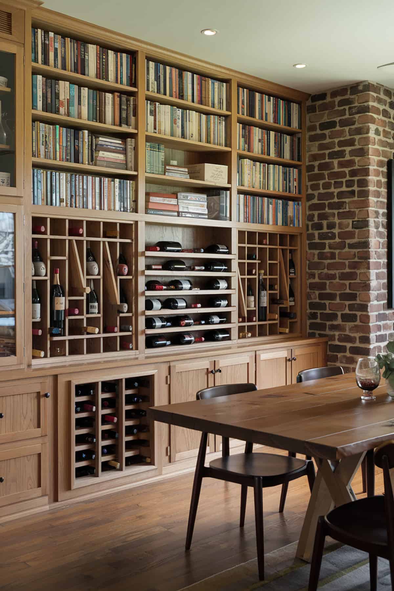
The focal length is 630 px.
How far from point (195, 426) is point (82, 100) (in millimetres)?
2611

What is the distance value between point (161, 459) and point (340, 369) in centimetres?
143

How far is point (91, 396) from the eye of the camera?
420cm

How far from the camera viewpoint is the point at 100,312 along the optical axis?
4.40m

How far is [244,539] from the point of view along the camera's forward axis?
3.39m

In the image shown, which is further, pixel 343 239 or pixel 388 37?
pixel 343 239

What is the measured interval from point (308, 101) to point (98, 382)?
137 inches

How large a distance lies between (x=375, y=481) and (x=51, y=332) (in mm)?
2519

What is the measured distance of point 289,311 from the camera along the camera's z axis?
19.5 ft

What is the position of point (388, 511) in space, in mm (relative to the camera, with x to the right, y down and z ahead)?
(692, 781, 2279)

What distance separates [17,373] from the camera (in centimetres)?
374

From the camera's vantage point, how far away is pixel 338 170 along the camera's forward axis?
227 inches

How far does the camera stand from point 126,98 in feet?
15.1

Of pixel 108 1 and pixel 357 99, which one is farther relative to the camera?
pixel 357 99

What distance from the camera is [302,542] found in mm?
3111

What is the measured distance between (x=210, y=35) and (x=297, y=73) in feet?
3.72

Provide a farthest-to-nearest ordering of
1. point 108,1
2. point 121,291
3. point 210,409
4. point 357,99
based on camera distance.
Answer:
point 357,99, point 121,291, point 108,1, point 210,409

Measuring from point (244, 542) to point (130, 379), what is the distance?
60.3 inches

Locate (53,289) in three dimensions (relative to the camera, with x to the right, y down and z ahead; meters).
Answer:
(-0.96, -0.04, 4.18)

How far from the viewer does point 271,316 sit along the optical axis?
18.8 ft

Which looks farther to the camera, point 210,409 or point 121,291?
point 121,291

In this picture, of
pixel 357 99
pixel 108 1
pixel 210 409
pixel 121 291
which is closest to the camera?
pixel 210 409

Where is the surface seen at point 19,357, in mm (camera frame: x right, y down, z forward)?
(-1092, 378, 3875)
